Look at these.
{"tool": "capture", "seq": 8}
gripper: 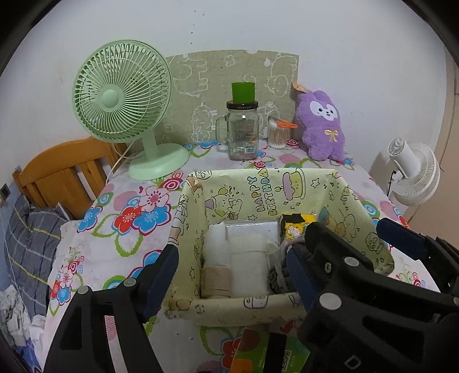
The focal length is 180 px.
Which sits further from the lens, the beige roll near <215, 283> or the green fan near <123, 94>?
green fan
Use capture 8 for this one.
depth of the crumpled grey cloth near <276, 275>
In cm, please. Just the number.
16.4
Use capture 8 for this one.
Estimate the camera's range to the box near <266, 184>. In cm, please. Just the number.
21.4
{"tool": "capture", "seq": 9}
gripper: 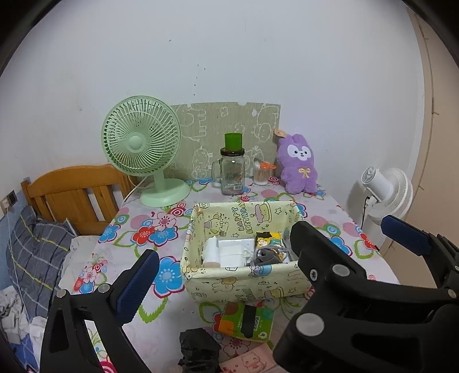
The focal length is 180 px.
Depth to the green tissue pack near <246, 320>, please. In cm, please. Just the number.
20.8
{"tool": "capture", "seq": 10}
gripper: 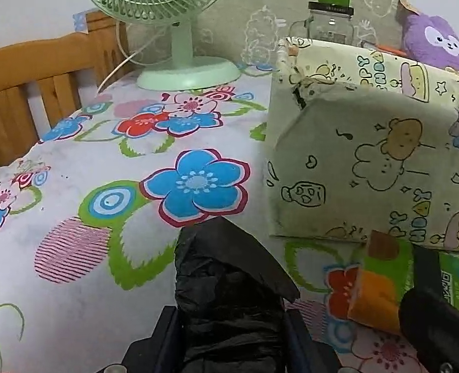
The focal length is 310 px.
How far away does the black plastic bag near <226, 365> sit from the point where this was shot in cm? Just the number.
8.3
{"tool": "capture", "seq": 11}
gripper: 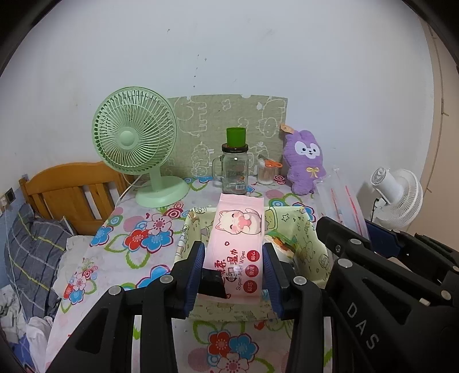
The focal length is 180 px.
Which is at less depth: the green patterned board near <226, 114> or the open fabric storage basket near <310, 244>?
open fabric storage basket
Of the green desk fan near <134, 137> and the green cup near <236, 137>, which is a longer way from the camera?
green cup
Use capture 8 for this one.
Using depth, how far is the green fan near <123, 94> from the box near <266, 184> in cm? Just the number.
27.8
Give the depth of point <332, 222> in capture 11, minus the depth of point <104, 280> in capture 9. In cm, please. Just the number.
-16.0
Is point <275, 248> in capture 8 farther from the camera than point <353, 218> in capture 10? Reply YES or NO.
YES
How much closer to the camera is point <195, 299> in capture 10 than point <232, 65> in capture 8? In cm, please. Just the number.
28.0
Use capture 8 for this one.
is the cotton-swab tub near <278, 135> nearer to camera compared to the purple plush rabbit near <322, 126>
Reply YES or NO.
NO
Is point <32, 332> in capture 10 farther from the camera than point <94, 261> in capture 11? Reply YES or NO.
NO
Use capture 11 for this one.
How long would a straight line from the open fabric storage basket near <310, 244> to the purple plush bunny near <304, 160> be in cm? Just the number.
32.9
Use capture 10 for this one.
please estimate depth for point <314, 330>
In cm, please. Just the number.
13.3
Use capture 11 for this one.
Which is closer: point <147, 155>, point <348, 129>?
point <147, 155>
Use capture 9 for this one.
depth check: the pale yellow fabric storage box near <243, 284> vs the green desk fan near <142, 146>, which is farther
green desk fan
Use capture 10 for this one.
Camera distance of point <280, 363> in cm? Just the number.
8.7
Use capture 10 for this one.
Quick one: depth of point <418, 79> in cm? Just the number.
23.8
